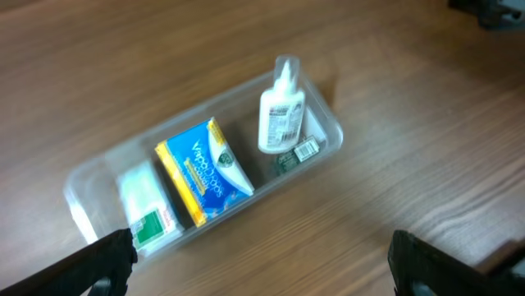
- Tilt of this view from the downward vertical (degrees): 14°
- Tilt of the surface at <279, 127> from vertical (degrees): 39°
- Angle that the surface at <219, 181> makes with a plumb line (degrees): 85°
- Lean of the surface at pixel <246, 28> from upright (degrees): 90°
